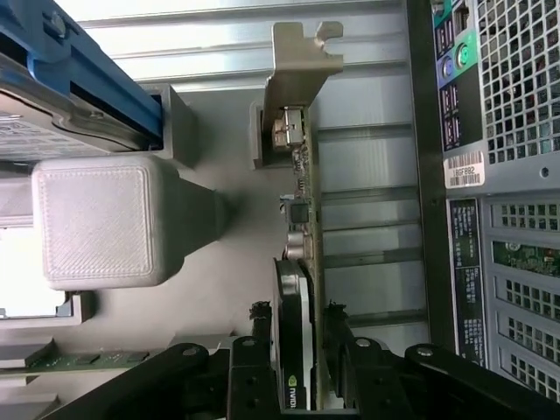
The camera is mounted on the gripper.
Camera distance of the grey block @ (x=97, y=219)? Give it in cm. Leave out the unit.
7.0
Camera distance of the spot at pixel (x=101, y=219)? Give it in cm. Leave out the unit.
7.0
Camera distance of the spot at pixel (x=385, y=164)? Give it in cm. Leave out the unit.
21.6
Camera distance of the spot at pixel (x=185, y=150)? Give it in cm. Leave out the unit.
19.0
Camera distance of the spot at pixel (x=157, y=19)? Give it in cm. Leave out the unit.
21.4
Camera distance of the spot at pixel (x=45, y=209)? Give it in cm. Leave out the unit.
7.1
